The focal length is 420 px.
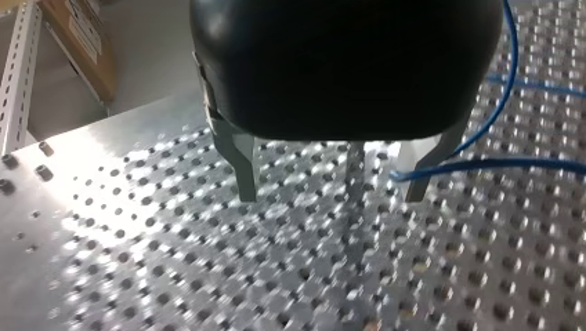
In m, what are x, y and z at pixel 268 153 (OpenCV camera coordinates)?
(-0.021, -0.018, 0.302)

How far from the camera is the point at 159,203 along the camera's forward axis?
0.290m

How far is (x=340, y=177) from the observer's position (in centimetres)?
27.7

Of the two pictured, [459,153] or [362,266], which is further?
[459,153]

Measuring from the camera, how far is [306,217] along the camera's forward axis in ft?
0.857

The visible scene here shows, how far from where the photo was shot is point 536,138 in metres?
0.270

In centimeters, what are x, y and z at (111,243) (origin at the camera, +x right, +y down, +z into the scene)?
(-12.2, 4.2, 27.5)

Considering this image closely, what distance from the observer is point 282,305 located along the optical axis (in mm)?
228

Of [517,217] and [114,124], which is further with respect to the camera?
[114,124]

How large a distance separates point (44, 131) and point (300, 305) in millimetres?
1587

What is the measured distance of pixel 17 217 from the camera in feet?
1.005

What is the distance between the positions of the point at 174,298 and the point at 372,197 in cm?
13.2

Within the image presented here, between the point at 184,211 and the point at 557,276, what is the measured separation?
0.220 m

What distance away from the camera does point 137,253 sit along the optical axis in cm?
26.7

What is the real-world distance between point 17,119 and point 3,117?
0.023 metres

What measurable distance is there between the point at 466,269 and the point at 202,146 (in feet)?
0.662

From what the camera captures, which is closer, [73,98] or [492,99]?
[492,99]

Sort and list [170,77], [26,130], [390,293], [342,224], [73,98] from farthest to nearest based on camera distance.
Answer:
[170,77]
[73,98]
[26,130]
[342,224]
[390,293]

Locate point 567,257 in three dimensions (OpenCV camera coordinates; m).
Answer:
(0.139, 0.041, 0.216)

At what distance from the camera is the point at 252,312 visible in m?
0.228

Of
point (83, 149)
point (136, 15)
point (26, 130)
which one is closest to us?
point (83, 149)

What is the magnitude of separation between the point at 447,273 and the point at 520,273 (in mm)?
35

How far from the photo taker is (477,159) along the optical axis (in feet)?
0.874
